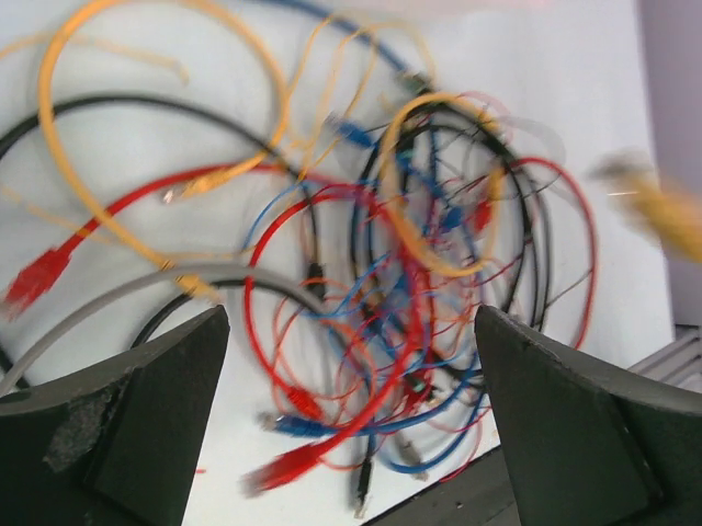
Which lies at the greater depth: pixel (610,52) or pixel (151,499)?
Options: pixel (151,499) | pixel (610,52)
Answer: pixel (610,52)
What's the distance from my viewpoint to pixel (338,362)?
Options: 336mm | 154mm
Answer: 336mm
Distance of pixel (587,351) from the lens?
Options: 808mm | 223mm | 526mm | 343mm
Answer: 526mm
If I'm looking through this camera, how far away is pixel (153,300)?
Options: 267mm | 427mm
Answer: 267mm
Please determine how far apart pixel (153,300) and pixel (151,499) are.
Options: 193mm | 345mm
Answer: 193mm
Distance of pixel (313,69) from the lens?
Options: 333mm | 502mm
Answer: 333mm
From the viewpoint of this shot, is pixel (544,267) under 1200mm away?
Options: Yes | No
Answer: Yes
